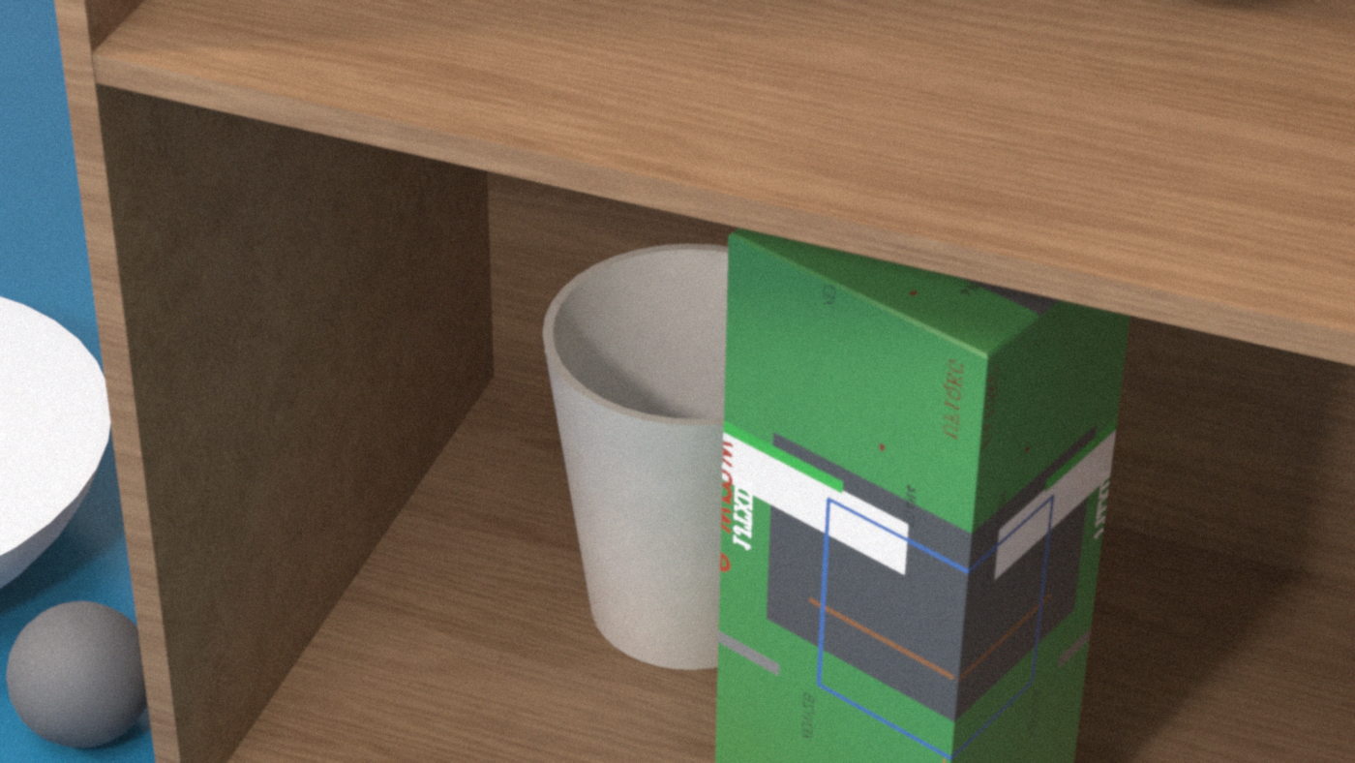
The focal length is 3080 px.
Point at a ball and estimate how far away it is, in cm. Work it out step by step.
Position in the image: (77, 675)
Opposite edges: (65, 604), (84, 747)
Apparent span = sqrt((84 - 65)^2 + (747 - 604)^2) = 144 px
Actual span ≈ 4.3 cm
Distance from the camera = focal length * actual span / apparent span = 3080 * 4.3 / 144 = 92.0 cm
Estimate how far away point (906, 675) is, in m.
0.803
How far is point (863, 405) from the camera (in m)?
0.763
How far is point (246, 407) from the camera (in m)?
0.872
